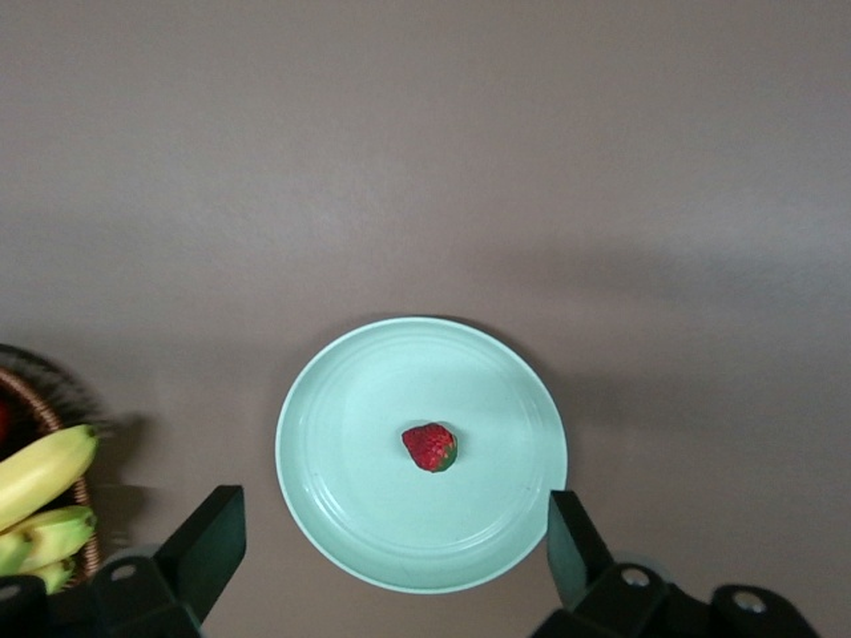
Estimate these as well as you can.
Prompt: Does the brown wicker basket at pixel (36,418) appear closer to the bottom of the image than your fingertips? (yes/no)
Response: No

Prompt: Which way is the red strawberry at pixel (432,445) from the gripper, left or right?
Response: Right

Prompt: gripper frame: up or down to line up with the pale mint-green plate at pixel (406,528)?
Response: Down

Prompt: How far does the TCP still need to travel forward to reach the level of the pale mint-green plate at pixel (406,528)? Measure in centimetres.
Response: Approx. 20.5 centimetres

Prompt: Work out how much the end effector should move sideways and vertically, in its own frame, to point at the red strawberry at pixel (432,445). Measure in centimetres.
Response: 1.2 centimetres right; 3.3 centimetres down

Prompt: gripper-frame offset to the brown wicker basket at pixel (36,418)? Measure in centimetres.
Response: 28.2 centimetres left; 2.6 centimetres down; 21.3 centimetres forward

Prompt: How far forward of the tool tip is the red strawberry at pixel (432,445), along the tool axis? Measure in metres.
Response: Approx. 0.175 metres

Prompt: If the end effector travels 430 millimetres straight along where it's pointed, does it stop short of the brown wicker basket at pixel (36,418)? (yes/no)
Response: No

